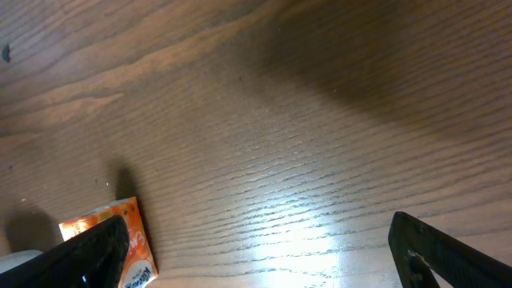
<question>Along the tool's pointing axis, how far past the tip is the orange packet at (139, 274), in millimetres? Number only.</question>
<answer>71</answer>
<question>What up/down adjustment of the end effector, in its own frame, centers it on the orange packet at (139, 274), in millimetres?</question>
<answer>111 down</answer>
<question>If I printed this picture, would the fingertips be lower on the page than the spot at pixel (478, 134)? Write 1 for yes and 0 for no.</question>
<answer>1</answer>
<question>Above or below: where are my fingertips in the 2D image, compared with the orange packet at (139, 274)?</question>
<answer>above</answer>
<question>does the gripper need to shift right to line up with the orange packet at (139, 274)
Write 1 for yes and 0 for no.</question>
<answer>0</answer>
